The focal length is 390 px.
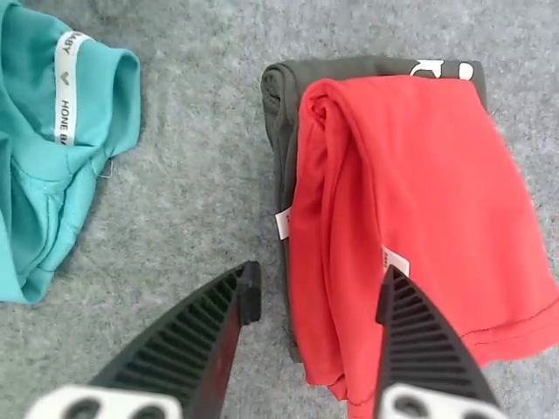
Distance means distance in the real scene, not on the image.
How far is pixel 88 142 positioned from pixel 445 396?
174mm

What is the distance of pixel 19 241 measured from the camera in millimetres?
173

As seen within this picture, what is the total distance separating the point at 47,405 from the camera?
0.226ft

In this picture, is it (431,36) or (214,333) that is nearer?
(214,333)

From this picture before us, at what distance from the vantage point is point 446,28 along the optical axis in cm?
26.1

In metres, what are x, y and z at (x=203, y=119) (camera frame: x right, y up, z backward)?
(-0.046, 0.050, -0.215)

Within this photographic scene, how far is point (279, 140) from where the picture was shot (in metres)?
0.200

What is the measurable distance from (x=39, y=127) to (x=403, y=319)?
17.6 centimetres

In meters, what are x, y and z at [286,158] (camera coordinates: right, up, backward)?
(0.000, 0.026, -0.196)

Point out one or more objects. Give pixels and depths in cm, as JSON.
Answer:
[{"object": "red shirt", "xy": [403, 201], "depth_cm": 18.5}, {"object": "dark shirt", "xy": [279, 113], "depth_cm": 19.2}]

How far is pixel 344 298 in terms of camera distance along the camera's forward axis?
0.585ft

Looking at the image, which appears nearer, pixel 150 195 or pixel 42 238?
pixel 42 238

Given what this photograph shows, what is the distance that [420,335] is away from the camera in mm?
95

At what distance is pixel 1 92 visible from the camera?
6.59 inches

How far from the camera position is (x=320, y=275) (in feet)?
0.610

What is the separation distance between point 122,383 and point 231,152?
0.154m

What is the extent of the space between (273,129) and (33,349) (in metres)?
0.161

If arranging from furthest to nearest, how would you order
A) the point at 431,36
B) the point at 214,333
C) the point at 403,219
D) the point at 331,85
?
1. the point at 431,36
2. the point at 403,219
3. the point at 331,85
4. the point at 214,333
